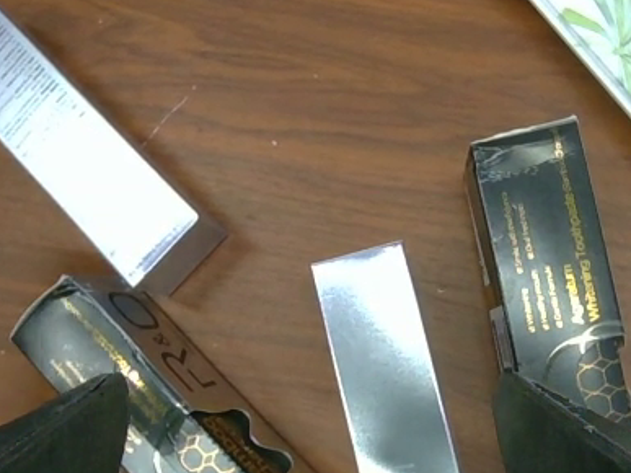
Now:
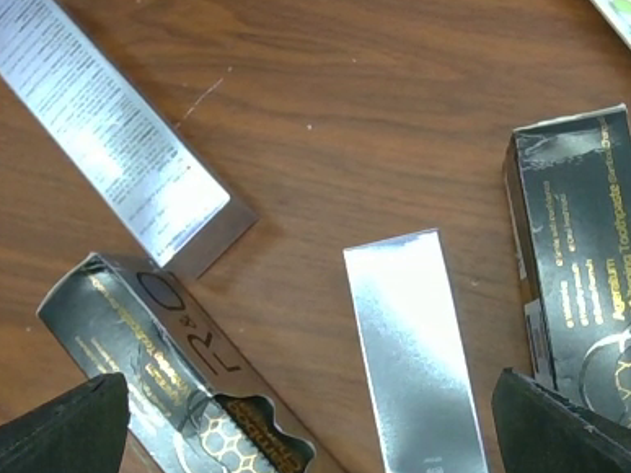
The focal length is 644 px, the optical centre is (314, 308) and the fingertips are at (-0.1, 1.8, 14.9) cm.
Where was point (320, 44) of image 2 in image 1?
[281, 61]
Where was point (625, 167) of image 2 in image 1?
[578, 176]
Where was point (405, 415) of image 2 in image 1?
[377, 423]
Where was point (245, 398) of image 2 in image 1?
[221, 413]
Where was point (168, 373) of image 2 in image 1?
[144, 392]
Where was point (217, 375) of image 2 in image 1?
[193, 392]
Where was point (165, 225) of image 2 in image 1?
[134, 246]
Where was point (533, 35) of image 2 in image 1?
[488, 47]
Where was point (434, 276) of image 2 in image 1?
[400, 286]
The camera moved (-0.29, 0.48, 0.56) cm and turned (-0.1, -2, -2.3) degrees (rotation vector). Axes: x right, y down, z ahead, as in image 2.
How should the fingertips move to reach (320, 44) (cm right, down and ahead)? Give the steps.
Same point in image 1: (281, 61)
Lens distortion: small
Without the rotation = (281, 61) rotated by (0.1, 2, 2.3) degrees = (313, 59)
Shift in y = 59 - 44 = 15 px
Pixels from centre = 59 - 308 = -249 px
Depth = (focal length * move down - pixels from centre * move ahead) / shift = (644 * 0.48 - (-249) * 0.56) / 15 = (309.12 - (-139.44)) / 15 = 448.56 / 15 = 29.9 cm
Right of the camera = (x - centre x) * depth / focal length = (320 - 314) * 29.9 / 644 = 0.3 cm
Down from the camera = (y - centre y) * depth / focal length = (44 - 308) * 29.9 / 644 = -12.3 cm
Offset = (right, down, depth) - fingertips = (0.3, -12.3, 29.9) - (-0.1, 1.8, 14.9) = (0.4, -14.1, 15.0) cm
Between the fingers? no
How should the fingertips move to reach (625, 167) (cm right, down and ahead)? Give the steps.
Same point in image 1: (578, 176)
Lens distortion: small
Without the rotation = (578, 176) rotated by (0.1, 2, 2.3) degrees = (610, 184)
Shift in y = 184 - 167 = 17 px
Pixels from centre = 184 - 308 = -124 px
Depth = (focal length * move down - pixels from centre * move ahead) / shift = (644 * 0.48 - (-124) * 0.56) / 17 = (309.12 - (-69.44)) / 17 = 378.56 / 17 = 22.3 cm
Right of the camera = (x - centre x) * depth / focal length = (625 - 314) * 22.3 / 644 = 10.8 cm
Down from the camera = (y - centre y) * depth / focal length = (167 - 308) * 22.3 / 644 = -4.9 cm
Offset = (right, down, depth) - fingertips = (10.8, -4.9, 22.3) - (-0.1, 1.8, 14.9) = (10.9, -6.7, 7.4) cm
Between the fingers? no
